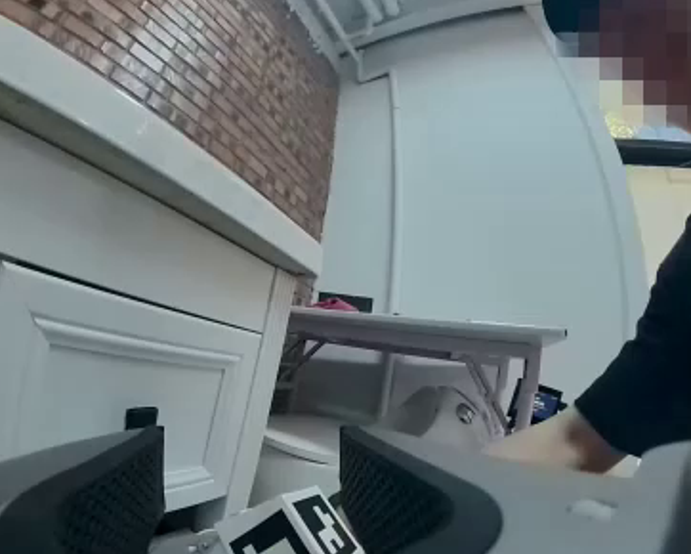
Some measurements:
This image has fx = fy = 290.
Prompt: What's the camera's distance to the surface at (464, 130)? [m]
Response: 1.519 m

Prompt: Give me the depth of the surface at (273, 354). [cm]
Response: 36.2 cm

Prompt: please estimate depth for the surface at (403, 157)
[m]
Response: 1.562 m

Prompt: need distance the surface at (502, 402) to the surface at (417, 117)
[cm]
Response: 149.5 cm

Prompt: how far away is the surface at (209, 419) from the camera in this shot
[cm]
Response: 26.4 cm

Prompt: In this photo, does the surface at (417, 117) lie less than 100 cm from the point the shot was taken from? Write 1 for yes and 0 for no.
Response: 0

